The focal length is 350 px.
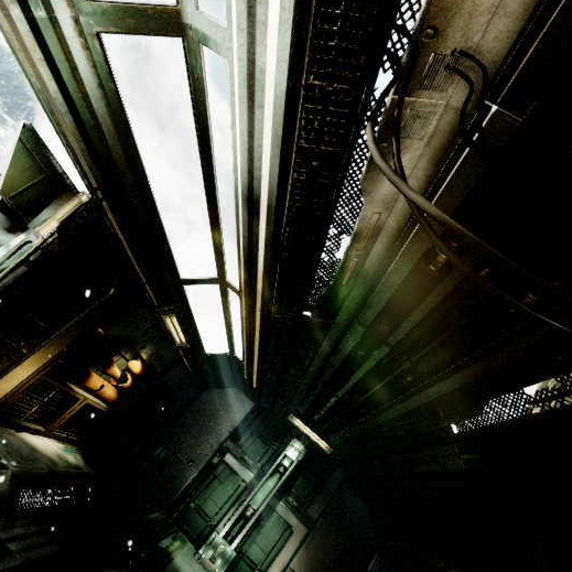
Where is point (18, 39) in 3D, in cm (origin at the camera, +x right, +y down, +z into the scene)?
(-190, -174, 262)

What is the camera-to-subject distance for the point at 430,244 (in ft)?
11.9

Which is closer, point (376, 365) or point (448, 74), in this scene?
point (448, 74)

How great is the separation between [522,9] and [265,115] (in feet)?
5.32

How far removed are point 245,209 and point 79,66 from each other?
1.76m

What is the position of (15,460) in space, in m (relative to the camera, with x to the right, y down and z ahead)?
(-3.48, 2.26, 4.46)

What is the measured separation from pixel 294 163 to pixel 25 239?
277 centimetres

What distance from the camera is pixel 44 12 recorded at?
250cm

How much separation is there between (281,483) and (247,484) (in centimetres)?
111

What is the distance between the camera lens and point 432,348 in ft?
14.9

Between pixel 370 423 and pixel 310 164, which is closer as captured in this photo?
pixel 310 164

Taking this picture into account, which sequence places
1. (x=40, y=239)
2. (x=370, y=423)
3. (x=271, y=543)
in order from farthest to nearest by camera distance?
(x=271, y=543) > (x=370, y=423) > (x=40, y=239)

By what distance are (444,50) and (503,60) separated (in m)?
0.34

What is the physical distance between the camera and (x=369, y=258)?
4.01 metres

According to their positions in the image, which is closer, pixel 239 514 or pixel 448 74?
pixel 448 74

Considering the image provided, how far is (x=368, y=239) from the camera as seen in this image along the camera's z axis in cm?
375

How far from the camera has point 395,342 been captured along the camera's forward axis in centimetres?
526

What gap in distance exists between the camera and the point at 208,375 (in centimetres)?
1023

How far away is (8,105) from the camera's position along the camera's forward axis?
167 ft

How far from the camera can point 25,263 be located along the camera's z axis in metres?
3.57

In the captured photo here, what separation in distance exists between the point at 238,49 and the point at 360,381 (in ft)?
18.0

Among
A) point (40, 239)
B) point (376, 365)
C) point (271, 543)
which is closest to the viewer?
point (40, 239)

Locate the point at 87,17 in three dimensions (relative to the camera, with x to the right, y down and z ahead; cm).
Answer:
(-136, -184, 255)
